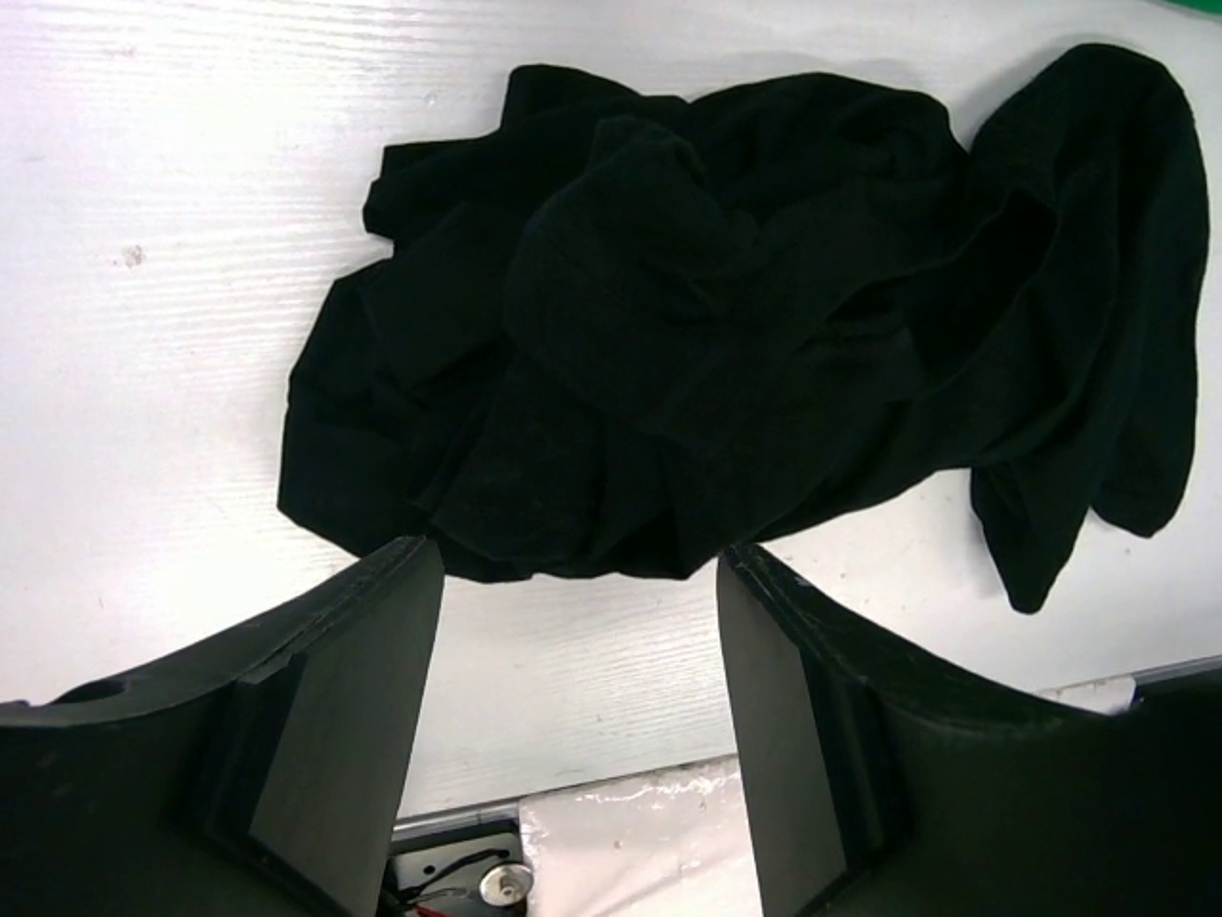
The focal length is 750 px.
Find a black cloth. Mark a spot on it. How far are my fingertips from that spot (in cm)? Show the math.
Where the fingertips would meet: at (575, 555), depth ~ 14.9 cm
Black cloth: at (663, 329), depth ~ 20.8 cm
Forward = object depth - fingertip depth = 20.8 - 14.9 = 5.9 cm
Right of the fingertips ~ 2.2 cm
Down from the fingertips ~ -5.6 cm
Distance = sqrt(forward**2 + right**2 + down**2) = sqrt(5.9**2 + 2.2**2 + (-5.6)**2) = 8.4 cm
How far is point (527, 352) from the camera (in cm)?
22.2
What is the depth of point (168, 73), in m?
0.26
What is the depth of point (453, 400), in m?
0.27
